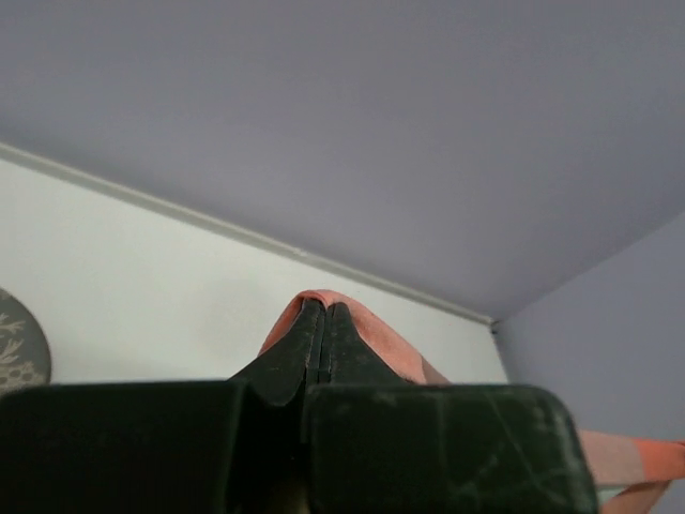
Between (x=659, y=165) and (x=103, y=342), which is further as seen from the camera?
(x=659, y=165)

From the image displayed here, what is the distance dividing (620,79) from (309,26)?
0.398 metres

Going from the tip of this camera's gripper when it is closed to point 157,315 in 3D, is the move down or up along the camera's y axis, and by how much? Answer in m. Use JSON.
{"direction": "down", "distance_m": 0.046}

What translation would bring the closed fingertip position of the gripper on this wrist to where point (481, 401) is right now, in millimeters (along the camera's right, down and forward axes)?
(17, -5, -116)

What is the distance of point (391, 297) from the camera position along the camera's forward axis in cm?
80.0

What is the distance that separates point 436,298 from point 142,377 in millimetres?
605

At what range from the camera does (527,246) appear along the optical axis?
78.7 centimetres

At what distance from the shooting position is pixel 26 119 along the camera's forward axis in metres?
0.496

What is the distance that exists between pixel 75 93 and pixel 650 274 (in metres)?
0.946

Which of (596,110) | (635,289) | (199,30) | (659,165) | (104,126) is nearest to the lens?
(199,30)

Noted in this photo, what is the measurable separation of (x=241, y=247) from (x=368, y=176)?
223mm

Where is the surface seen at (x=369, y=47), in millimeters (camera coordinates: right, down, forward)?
(27, -243, 469)

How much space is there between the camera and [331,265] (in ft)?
2.459

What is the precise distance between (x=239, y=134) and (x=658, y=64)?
0.535 metres

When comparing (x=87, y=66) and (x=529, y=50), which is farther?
(x=529, y=50)

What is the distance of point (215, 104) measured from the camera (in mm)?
504

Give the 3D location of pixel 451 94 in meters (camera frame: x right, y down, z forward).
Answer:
(0.133, -0.212, 0.524)

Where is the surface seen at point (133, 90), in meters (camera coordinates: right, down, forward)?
(-0.247, -0.200, 0.482)

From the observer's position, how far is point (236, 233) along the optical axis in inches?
25.92

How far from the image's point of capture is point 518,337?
95.5cm

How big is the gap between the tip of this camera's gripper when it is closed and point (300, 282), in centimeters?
53.0

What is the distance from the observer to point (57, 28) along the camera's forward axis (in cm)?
42.3

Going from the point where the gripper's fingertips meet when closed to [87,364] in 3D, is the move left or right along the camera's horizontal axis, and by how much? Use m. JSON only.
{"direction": "left", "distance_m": 0.256}

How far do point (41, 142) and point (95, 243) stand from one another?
0.500ft

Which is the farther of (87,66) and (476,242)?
(476,242)

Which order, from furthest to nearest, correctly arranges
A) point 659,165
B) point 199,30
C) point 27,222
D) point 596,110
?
1. point 659,165
2. point 596,110
3. point 27,222
4. point 199,30

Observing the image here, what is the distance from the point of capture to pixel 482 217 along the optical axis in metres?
0.711
